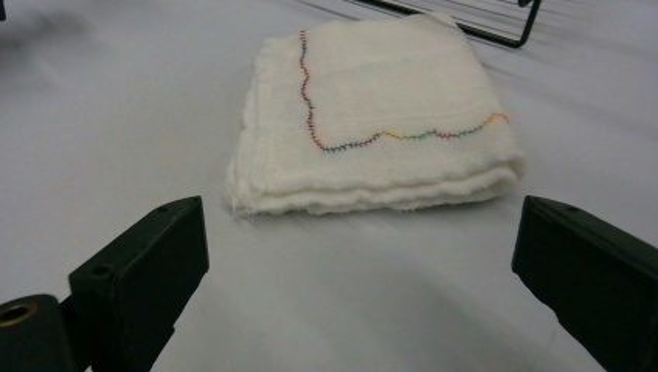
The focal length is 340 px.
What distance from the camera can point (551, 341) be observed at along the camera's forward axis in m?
0.118

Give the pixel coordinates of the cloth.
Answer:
(373, 123)

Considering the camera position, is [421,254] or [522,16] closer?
[421,254]

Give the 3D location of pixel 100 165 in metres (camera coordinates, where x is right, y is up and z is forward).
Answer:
(-0.142, 0.013, 0.208)

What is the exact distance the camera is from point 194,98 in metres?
0.234

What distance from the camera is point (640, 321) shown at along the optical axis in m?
0.061

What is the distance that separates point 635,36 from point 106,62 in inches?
15.11

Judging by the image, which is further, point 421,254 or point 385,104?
point 385,104

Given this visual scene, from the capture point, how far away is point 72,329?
5.7 centimetres

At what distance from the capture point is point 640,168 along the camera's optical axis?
6.01 inches

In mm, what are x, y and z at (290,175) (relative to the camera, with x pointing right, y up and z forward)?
(-18, 5, 161)

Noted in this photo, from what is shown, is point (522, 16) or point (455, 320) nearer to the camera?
point (455, 320)

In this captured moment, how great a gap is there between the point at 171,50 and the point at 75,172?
0.129m

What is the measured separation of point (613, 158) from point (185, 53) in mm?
291

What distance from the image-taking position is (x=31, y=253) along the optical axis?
175 mm

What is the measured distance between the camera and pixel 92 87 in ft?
0.860

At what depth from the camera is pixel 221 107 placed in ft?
0.734
